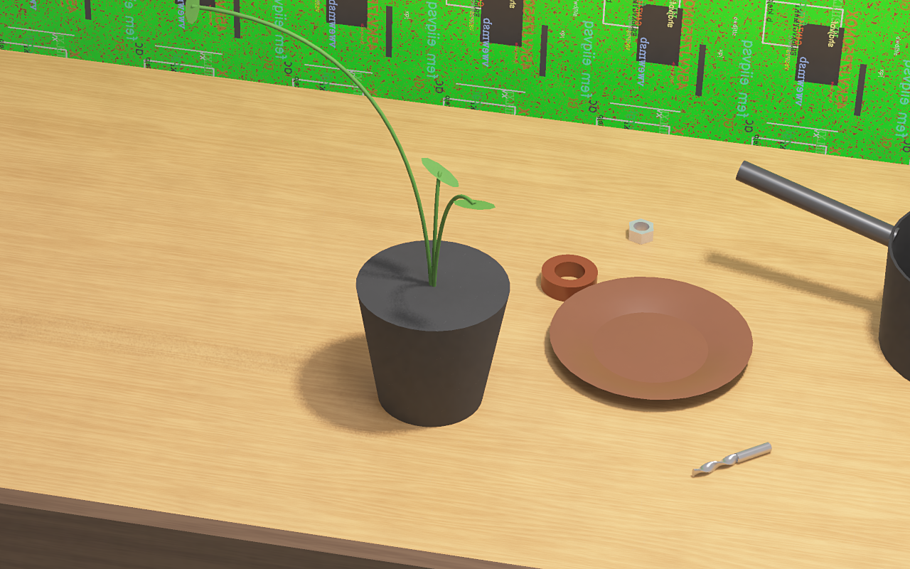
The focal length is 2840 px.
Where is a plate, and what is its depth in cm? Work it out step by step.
Position in the image: (651, 338)
Opposite edges: (550, 338), (751, 338)
Apparent size = 751 - 550 = 201 px
Actual size: about 20.4 cm
Distance from the camera = focal length * actual size / apparent size = 2840 * 20.4 / 201 = 288.2 cm
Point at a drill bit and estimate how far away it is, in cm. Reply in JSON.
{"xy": [734, 458], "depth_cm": 272.4}
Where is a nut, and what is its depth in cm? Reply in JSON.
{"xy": [640, 231], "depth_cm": 301.5}
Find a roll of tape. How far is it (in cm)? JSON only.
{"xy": [567, 269], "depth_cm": 296.4}
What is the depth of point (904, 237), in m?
2.887
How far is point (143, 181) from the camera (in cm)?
309.2
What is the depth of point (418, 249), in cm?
277.2
